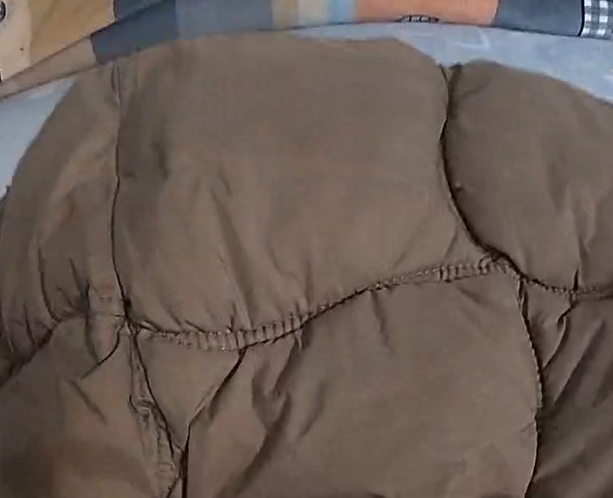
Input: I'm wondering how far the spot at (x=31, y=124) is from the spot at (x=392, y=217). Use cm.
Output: 38.9
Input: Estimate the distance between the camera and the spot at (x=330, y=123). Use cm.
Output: 14.0
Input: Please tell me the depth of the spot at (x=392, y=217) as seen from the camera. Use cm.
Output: 12.9
